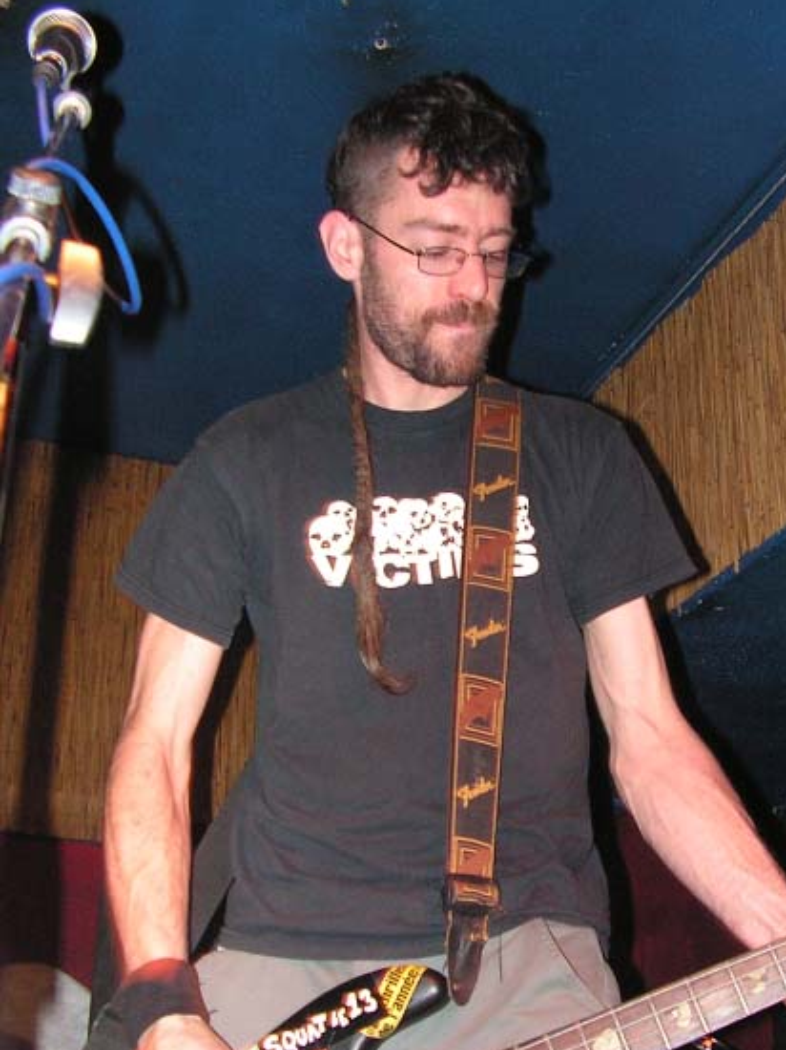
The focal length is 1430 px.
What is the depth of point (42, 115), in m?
0.99
